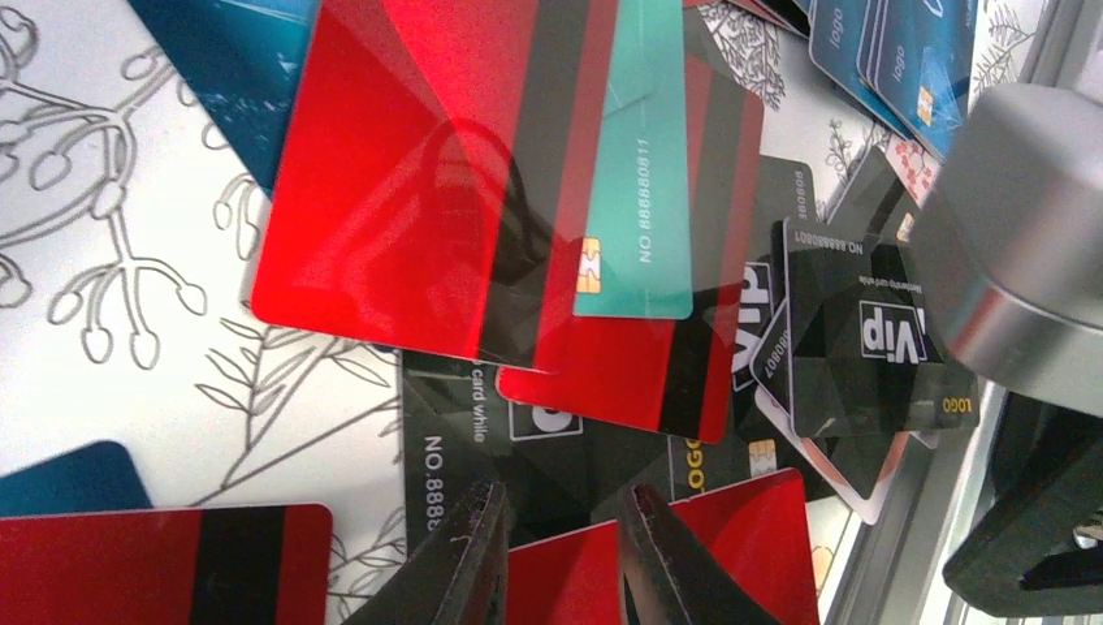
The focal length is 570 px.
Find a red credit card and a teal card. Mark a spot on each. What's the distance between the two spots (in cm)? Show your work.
Red credit card: at (431, 201), depth ≈ 9.7 cm
Teal card: at (634, 267), depth ≈ 11.6 cm
Offset across the image ≈ 3.9 cm
Depth offset = 11.6 - 9.7 = 1.9 cm
Total distance = sqrt(offset across the image^2 + depth offset^2) = sqrt(3.9^2 + 1.9^2) = 4.3 cm
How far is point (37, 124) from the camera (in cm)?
7.6
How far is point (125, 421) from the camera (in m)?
0.08
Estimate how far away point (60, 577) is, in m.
0.07
